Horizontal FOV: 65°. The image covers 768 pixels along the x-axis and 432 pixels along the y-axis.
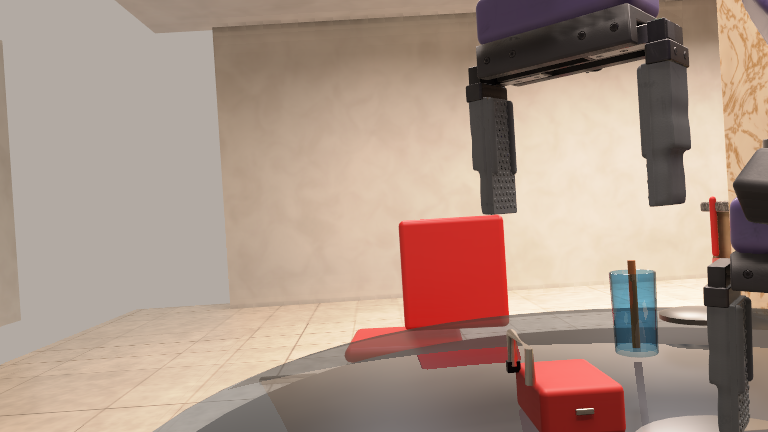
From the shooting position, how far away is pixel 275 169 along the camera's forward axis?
7.006 m

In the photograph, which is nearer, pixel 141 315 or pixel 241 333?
pixel 241 333

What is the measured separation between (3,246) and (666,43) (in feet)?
26.354

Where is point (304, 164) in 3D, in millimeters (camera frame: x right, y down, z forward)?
(-933, -604, 7011)

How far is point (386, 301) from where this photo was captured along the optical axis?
6823mm

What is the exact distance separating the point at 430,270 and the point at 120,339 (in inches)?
161.43

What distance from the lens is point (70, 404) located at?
3540mm

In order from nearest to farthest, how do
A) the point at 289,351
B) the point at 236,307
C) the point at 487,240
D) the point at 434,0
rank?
the point at 487,240 → the point at 289,351 → the point at 434,0 → the point at 236,307

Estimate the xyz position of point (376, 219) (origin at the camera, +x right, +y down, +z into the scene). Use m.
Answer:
(-0.088, 0.041, 7.030)

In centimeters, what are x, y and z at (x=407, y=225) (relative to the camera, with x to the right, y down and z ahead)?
(9.9, 4.0, 250.7)

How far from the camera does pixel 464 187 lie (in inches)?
277.42

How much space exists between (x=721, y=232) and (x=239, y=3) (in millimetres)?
5038

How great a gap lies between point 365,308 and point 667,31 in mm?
6219

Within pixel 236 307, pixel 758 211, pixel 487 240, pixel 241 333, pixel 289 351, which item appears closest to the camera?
pixel 758 211

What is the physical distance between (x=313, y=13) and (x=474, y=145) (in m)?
6.773

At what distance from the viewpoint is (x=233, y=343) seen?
5.013 m

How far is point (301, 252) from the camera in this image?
276.24 inches

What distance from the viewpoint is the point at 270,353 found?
14.937 ft

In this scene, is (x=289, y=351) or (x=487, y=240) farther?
(x=289, y=351)

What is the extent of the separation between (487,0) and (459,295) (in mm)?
2196

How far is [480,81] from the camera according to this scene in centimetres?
38.2

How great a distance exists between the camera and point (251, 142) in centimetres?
699.9
